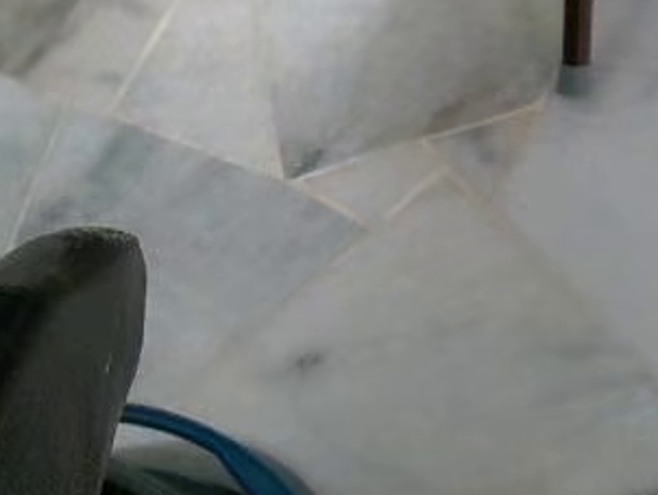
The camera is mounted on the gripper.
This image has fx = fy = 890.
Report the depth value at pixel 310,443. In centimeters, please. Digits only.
70.8

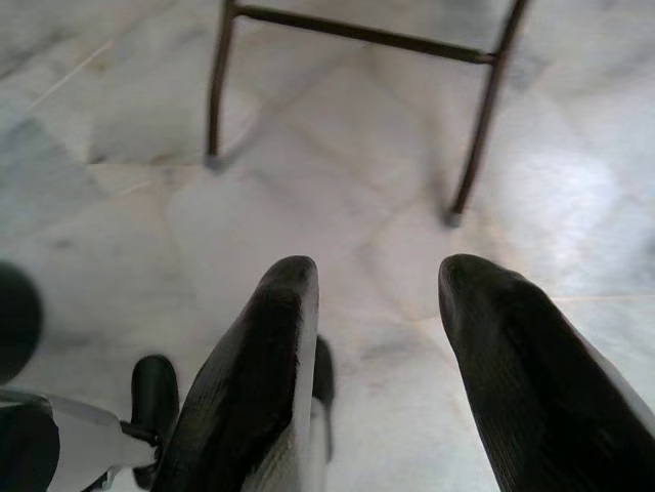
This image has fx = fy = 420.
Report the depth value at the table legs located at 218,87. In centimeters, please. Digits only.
66.5

